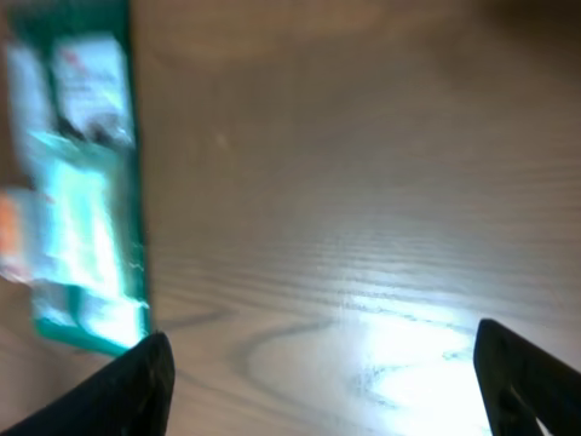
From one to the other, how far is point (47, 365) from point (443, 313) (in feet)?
1.313

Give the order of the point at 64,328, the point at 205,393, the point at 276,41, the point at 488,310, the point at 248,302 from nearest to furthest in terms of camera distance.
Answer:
1. the point at 488,310
2. the point at 276,41
3. the point at 248,302
4. the point at 205,393
5. the point at 64,328

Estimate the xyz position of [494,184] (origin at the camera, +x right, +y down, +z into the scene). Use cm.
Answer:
(11.0, -1.8, 20.5)

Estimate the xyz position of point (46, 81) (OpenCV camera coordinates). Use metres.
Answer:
(-0.194, -0.109, 0.323)

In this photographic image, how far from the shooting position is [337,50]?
9.03 inches

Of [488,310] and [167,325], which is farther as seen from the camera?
[167,325]

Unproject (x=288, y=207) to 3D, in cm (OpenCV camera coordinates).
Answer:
(-0.1, -0.7, 26.2)

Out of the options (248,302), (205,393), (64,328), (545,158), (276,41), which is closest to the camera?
(545,158)

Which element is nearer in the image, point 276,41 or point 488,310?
point 488,310

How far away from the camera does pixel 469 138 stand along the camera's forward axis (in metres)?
0.207

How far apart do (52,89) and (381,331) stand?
312mm

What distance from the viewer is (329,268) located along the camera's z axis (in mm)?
257

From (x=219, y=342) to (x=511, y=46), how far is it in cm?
27.4

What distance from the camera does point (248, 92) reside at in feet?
0.851

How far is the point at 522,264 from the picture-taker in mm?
205

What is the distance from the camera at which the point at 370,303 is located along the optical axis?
24.8 cm

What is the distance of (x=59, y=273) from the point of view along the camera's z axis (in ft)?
1.118

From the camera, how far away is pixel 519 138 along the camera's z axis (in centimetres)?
19.6

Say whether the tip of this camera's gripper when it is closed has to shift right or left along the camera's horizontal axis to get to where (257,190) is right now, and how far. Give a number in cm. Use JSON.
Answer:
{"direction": "left", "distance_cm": 2.8}

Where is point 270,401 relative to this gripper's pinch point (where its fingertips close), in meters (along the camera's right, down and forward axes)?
(-0.020, 0.104, 0.203)

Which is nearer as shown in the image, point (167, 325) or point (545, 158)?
point (545, 158)

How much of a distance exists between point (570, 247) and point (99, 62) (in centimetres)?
33.2

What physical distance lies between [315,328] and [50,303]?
10.28 inches

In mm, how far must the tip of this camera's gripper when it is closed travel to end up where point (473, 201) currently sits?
157

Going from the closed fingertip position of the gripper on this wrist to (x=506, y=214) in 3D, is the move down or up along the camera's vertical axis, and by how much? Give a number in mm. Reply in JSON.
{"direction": "up", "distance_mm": 36}

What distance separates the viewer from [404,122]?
0.220 m

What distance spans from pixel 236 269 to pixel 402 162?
0.141m
